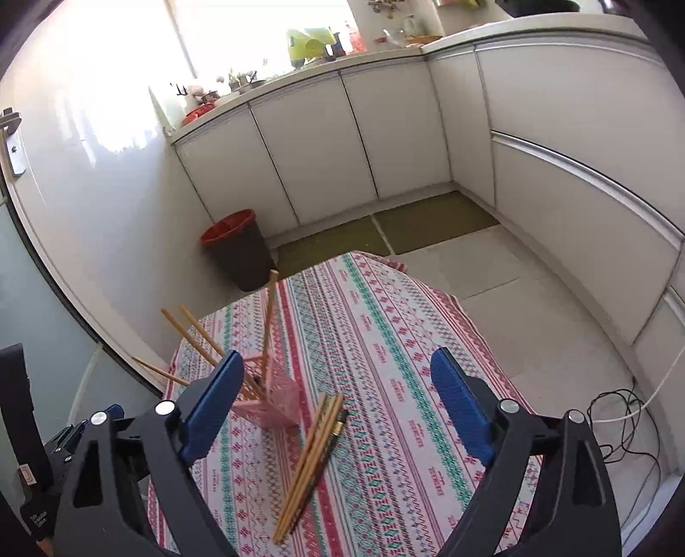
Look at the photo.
Prompt: Estimate the distance from the camera to the holder at (270, 401). Give it in cm. A rough figure will do.
Response: 29

Prompt: So which is further, pixel (497, 305) or pixel (314, 216)?
Response: pixel (314, 216)

Prompt: How much farther than pixel (500, 112) is pixel (549, 264) from the camera? Give it in cm. A rough figure will do.
Response: 9

Prompt: Give the depth of pixel (182, 285) relative to the camera. Give it in cm. A rough figure will do.
Response: 85

Prompt: How much distance separates the camera from pixel (185, 399)? Give it in cm. A rough figure will do.
Response: 8

Prompt: Is pixel (484, 325) less than 30 cm out from the lens?
Response: nope

